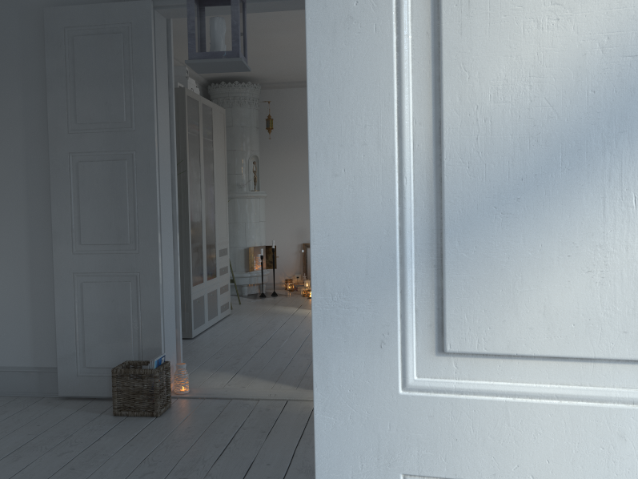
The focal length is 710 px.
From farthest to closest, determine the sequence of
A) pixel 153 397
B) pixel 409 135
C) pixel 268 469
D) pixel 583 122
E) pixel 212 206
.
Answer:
pixel 212 206
pixel 153 397
pixel 268 469
pixel 409 135
pixel 583 122

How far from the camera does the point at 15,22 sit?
4.24 metres

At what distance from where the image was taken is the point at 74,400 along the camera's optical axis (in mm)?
4207

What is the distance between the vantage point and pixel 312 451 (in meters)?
3.31

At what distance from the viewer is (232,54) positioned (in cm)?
276

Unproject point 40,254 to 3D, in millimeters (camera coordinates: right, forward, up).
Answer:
(-1715, 4294, -91)

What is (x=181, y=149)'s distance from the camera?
6.06 m

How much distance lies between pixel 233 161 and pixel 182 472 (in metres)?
6.38

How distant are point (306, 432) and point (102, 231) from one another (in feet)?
5.56

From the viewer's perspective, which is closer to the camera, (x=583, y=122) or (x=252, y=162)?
(x=583, y=122)

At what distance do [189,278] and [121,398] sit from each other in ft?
7.50

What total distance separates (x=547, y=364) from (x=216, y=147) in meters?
6.38

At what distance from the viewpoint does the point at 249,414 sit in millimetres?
3899

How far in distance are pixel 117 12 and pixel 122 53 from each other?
0.78ft

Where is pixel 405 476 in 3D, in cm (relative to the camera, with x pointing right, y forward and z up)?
(12, 97, -32)

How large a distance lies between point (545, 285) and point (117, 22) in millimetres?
3731

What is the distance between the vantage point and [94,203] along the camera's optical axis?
415 cm

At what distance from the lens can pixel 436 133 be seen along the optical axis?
0.94m

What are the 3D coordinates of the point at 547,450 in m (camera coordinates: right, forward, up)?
(0.29, 0.92, -0.27)

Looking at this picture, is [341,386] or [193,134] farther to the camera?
[193,134]

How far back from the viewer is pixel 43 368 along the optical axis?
170 inches

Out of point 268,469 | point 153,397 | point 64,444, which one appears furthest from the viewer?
point 153,397

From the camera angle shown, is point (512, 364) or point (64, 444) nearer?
point (512, 364)
